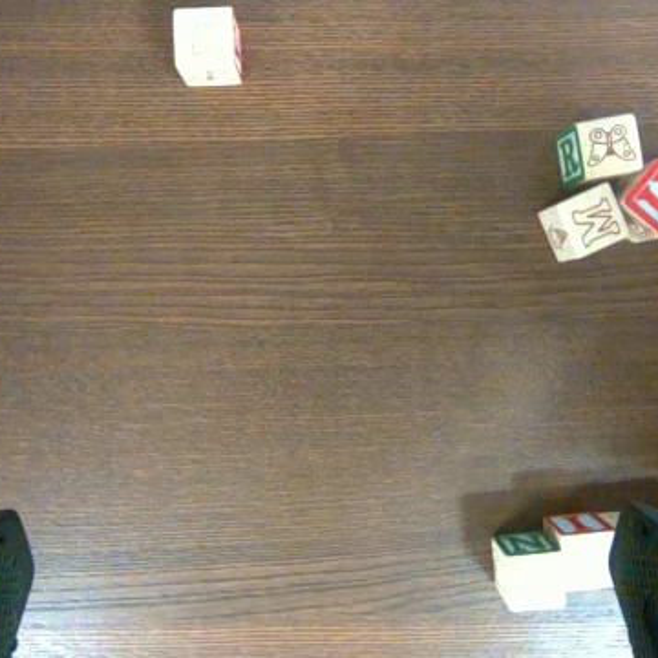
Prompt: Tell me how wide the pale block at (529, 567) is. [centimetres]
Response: 3.3 cm.

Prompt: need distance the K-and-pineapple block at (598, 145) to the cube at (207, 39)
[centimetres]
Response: 20.7 cm.

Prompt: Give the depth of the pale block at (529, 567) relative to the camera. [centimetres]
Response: 31.1 cm.

